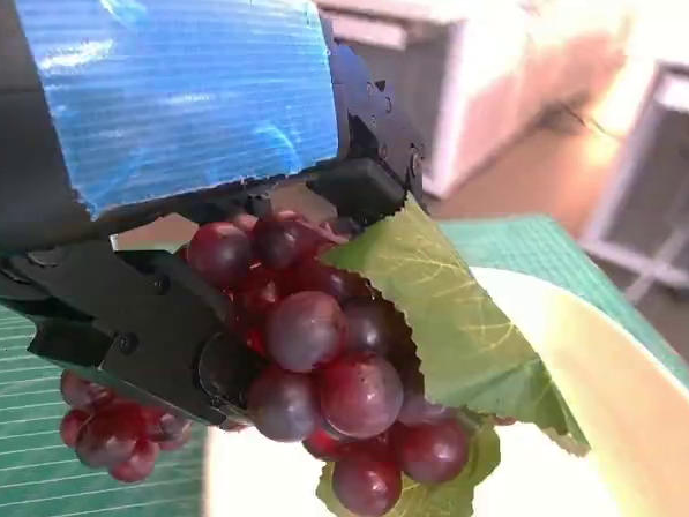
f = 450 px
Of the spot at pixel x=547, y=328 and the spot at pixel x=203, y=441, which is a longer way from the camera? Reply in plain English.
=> It's the spot at pixel x=547, y=328.
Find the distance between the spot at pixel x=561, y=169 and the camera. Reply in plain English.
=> Somewhere near 2.326 m.
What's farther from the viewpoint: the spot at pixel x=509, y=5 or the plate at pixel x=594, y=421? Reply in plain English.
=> Probably the spot at pixel x=509, y=5.
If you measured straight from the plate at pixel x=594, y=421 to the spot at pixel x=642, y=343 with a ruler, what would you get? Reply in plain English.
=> I get 0.098 m.
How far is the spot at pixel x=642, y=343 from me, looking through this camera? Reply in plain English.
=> Roughly 0.328 m.
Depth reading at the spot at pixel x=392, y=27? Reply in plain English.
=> Somewhere near 1.404 m.
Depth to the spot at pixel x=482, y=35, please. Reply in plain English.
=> The depth is 1.702 m.
